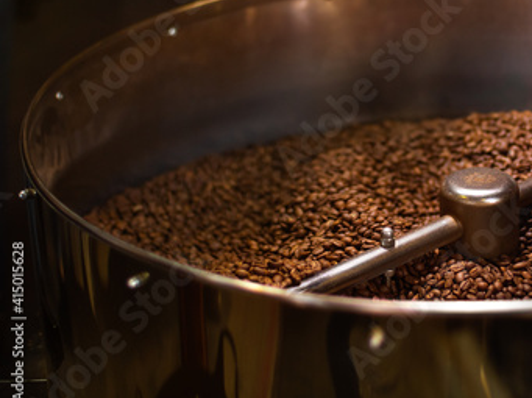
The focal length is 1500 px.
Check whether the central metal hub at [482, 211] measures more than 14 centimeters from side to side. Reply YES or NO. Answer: NO
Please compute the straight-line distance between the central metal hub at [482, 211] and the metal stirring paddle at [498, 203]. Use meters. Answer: 0.012
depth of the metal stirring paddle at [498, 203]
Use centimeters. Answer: 105.8
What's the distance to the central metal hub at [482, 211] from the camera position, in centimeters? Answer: 105.9
